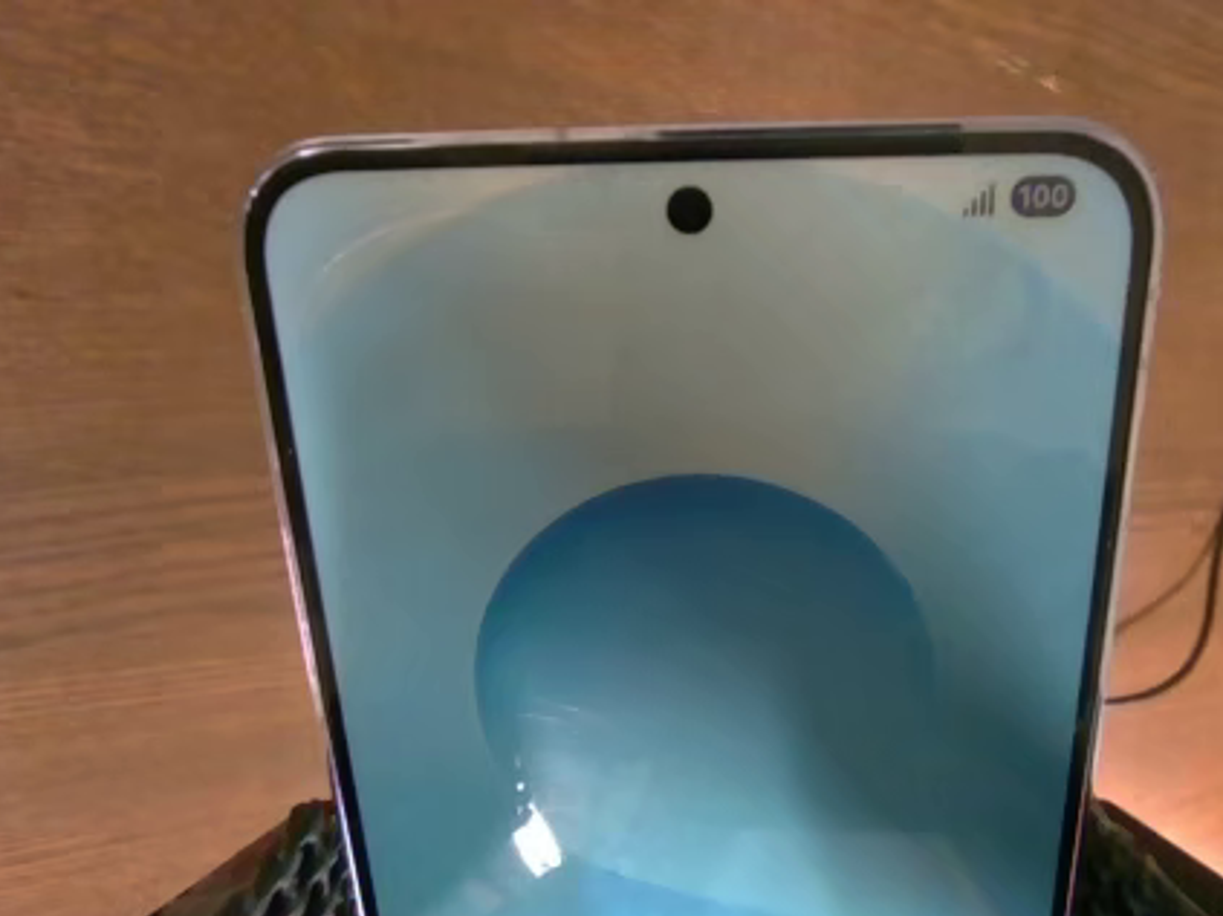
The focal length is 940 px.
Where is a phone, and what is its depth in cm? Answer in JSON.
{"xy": [701, 377], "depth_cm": 7.6}
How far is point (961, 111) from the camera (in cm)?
28.7
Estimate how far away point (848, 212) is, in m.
0.072
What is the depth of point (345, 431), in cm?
7.7
